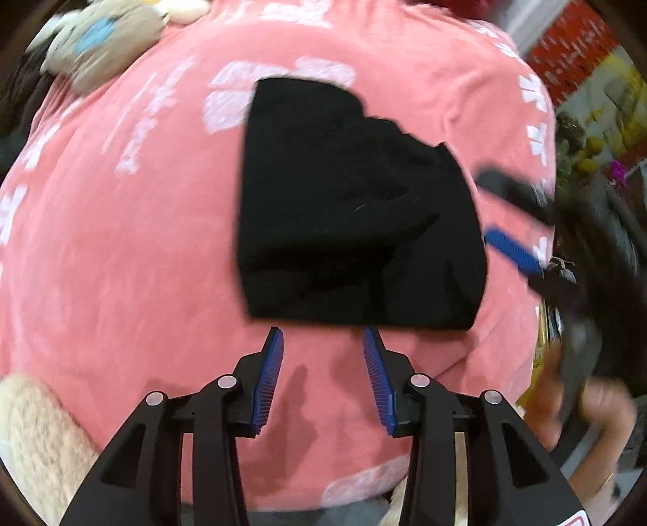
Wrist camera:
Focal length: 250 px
which farther the surface at x=405, y=368 or the surface at x=434, y=168: The surface at x=434, y=168.
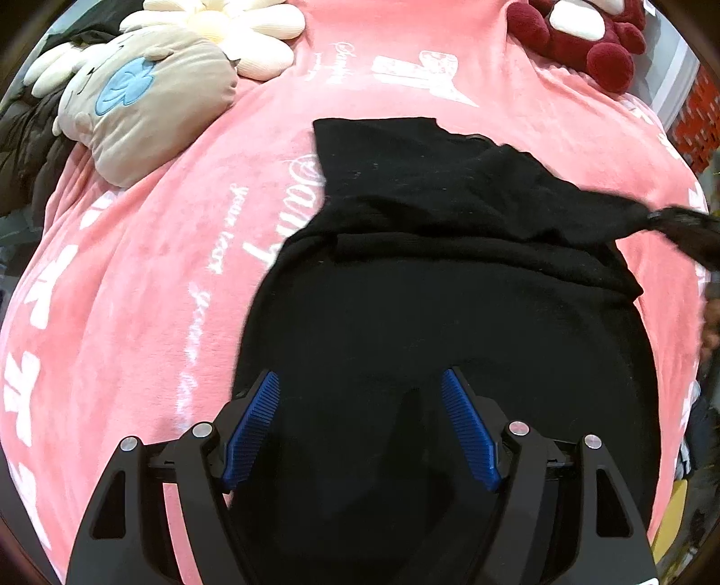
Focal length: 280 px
which farther the surface at x=145, y=176 or the surface at x=129, y=364: The surface at x=145, y=176.
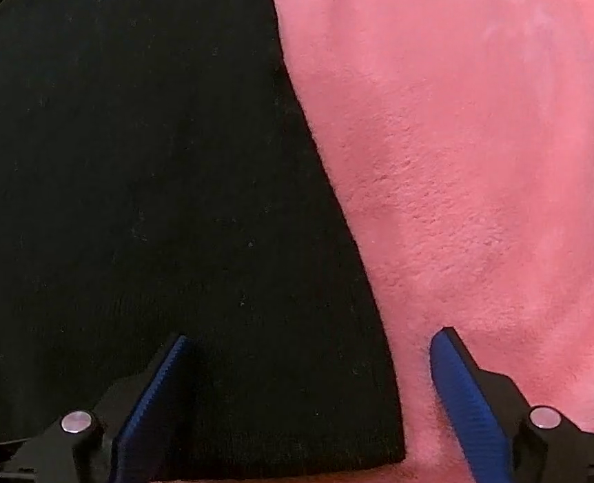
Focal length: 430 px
which farther the surface at x=123, y=302 or the surface at x=267, y=91: The surface at x=267, y=91.
